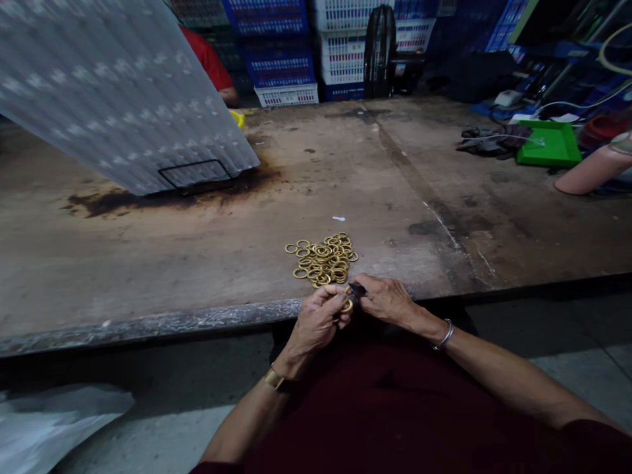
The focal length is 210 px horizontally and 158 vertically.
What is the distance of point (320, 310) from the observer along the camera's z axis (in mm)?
293

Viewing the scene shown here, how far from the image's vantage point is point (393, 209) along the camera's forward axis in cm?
51.0

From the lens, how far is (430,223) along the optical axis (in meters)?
0.468

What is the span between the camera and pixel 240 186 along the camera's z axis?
25.59 inches

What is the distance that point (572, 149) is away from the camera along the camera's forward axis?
0.533m

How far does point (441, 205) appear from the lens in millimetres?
498

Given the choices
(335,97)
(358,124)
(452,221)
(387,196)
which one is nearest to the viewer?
(452,221)

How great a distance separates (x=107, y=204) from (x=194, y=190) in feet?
0.820

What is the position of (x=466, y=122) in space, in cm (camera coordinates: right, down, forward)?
(58.2, -58.6, 73.8)

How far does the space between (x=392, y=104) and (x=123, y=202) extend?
3.641ft

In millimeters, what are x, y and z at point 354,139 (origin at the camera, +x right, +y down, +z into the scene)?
(142, -460, 736)

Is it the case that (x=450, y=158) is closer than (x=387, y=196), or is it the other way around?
(x=387, y=196)

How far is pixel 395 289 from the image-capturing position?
30.3 cm

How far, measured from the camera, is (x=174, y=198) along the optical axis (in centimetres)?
66.0

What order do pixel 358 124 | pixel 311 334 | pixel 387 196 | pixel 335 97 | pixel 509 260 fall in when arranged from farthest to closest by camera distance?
pixel 335 97, pixel 358 124, pixel 387 196, pixel 509 260, pixel 311 334

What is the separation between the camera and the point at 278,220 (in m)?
0.535

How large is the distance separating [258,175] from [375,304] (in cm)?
59.4

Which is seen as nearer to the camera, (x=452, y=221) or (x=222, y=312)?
(x=222, y=312)

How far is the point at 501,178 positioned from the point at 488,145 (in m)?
0.155

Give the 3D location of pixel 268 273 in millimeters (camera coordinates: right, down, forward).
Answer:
(-94, 98, 445)

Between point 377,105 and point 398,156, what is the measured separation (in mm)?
482

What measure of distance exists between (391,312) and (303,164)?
60.9cm

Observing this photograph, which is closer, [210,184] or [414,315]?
[414,315]
